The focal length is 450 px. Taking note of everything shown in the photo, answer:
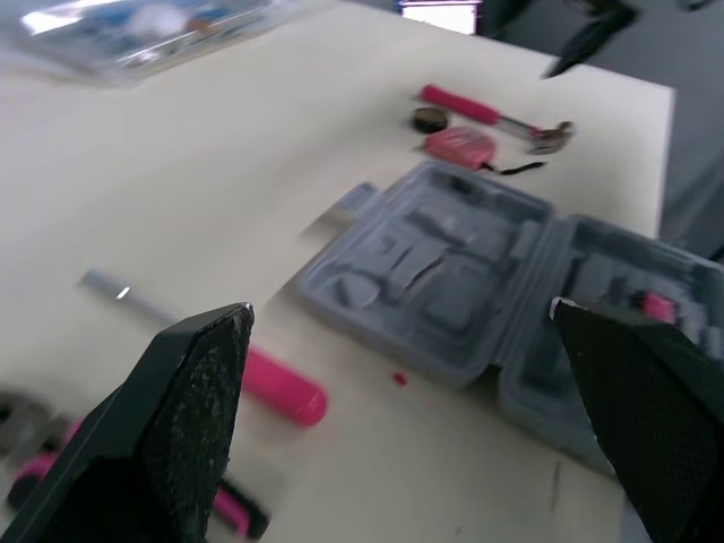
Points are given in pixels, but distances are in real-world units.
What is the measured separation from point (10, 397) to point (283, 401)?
11.8 centimetres

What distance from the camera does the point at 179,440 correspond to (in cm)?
6.4

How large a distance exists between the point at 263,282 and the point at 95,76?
377 millimetres

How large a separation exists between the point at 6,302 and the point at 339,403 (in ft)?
0.643

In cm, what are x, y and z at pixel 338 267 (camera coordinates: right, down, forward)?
(-1.9, -0.3, 28.5)

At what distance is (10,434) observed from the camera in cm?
18.3

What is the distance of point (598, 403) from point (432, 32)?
2.599 feet

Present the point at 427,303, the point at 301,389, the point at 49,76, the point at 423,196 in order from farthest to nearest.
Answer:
the point at 49,76
the point at 423,196
the point at 427,303
the point at 301,389

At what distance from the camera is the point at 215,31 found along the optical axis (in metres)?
0.575

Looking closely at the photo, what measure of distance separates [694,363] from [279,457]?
174mm

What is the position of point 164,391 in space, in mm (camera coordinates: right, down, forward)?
(-28, 17, 62)

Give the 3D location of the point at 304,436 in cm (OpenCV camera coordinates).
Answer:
(-3.0, 7.7, 20.9)

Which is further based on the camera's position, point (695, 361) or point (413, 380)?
point (413, 380)

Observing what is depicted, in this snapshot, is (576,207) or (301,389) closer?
(301,389)

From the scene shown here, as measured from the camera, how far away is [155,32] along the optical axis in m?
0.523

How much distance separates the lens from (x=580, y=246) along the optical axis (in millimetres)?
331

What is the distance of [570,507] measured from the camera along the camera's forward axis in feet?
0.658

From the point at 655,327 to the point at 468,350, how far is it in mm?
171

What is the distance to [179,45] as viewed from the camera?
53.2 centimetres

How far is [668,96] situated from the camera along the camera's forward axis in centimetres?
62.3

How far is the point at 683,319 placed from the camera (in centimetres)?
27.7

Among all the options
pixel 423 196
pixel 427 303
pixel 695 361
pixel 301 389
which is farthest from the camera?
pixel 423 196

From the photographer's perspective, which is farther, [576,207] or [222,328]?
[576,207]
